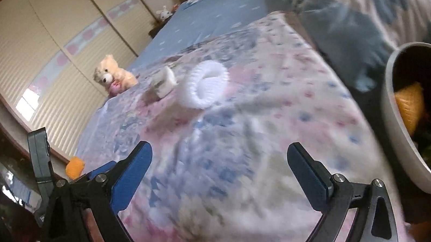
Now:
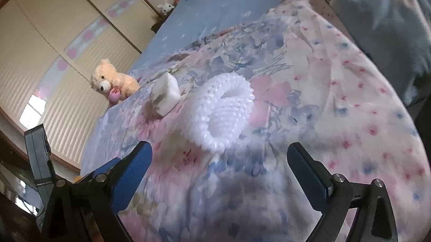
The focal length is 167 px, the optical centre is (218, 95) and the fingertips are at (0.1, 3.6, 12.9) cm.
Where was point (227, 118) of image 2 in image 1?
[209, 88]
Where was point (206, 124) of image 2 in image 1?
[195, 92]
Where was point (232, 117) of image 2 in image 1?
[212, 87]
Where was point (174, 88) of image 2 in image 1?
[172, 77]
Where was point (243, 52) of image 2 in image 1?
[226, 52]
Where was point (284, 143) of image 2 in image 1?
[246, 104]
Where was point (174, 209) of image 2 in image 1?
[165, 160]
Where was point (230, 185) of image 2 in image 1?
[208, 134]
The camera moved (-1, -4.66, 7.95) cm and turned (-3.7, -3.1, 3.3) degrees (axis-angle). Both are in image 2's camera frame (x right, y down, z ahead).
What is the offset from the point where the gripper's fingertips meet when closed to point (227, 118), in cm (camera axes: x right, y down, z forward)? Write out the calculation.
In image 1: (209, 88)
Lens distortion: small
Corrected for the turn = (209, 88) rotated by (3.7, 3.1, -3.3) degrees = (217, 77)
Shift in y = 77 − 118 = -41 px
Pixels from centre = 77 − 95 = -18 px
Depth = (focal length × move down − pixels from centre × move ahead) ÷ shift = (167 × (-4.66) − (-18) × 7.95) ÷ (-41) = (-778.22 − (-143.1)) ÷ (-41) = -635.12 ÷ (-41) = 15.5 cm
Right of the camera = (x − centre x) × depth ÷ focal length = (227 − 218) × 15.5 ÷ 167 = 0.8 cm
Down from the camera = (y − centre y) × depth ÷ focal length = (118 − 95) × 15.5 ÷ 167 = 2.1 cm
Offset = (right, down, depth) − fingertips = (0.8, 2.1, 15.5) − (0.1, 3.6, 12.9) = (0.7, -1.5, 2.6) cm
Is that point where the fingertips would close? no
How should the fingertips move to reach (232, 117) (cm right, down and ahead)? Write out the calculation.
In image 1: (212, 87)
Lens distortion: small
Corrected for the turn = (212, 87) rotated by (3.7, 3.1, -3.3) degrees = (220, 76)
Shift in y = 76 − 117 = -41 px
Pixels from centre = 76 − 95 = -19 px
Depth = (focal length × move down − pixels from centre × move ahead) ÷ shift = (167 × (-4.66) − (-19) × 7.95) ÷ (-41) = (-778.22 − (-151.05)) ÷ (-41) = -627.17 ÷ (-41) = 15.3 cm
Right of the camera = (x − centre x) × depth ÷ focal length = (232 − 218) × 15.3 ÷ 167 = 1.3 cm
Down from the camera = (y − centre y) × depth ÷ focal length = (117 − 95) × 15.3 ÷ 167 = 2.0 cm
Offset = (right, down, depth) − fingertips = (1.3, 2.0, 15.3) − (0.1, 3.6, 12.9) = (1.2, -1.6, 2.4) cm
Is that point where the fingertips would close? no
